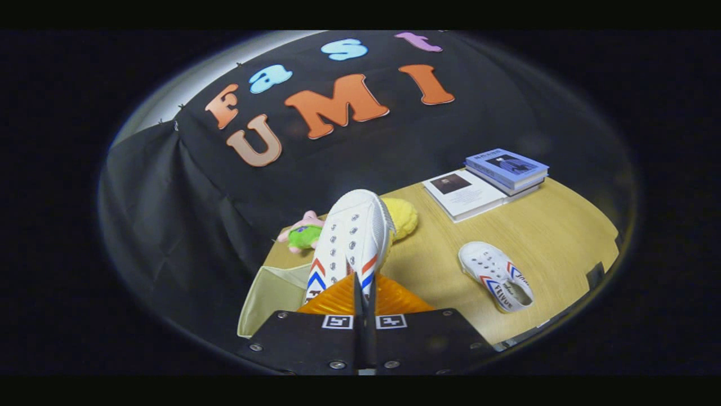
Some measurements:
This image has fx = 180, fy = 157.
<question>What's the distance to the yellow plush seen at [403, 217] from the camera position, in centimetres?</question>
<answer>Roughly 43.5 centimetres.</answer>
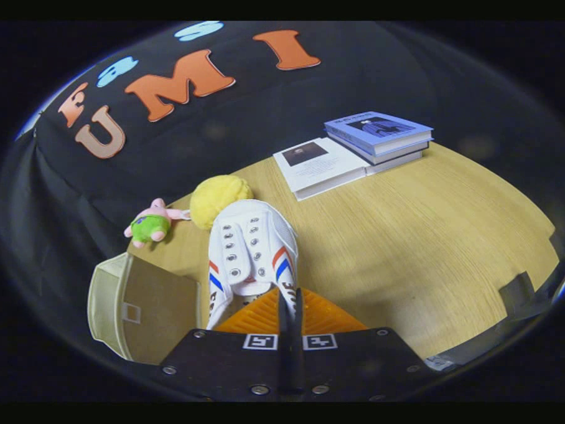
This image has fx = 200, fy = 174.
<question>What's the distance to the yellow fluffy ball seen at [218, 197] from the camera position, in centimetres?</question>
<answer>Roughly 40.7 centimetres.</answer>
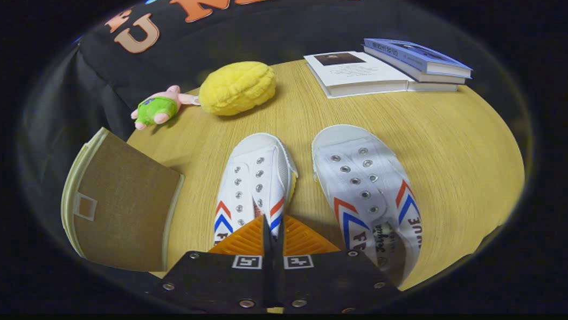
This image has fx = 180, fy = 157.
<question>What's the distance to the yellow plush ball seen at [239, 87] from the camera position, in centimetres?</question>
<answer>Roughly 25.8 centimetres.</answer>
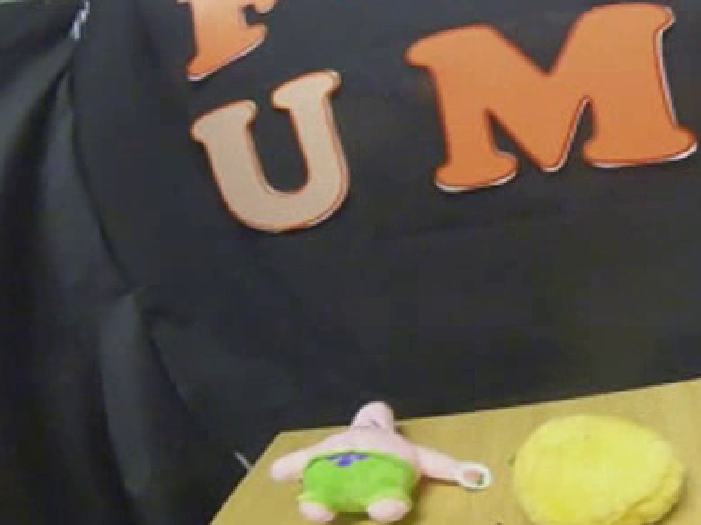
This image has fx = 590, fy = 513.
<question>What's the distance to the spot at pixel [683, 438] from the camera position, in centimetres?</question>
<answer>Roughly 56.4 centimetres.</answer>
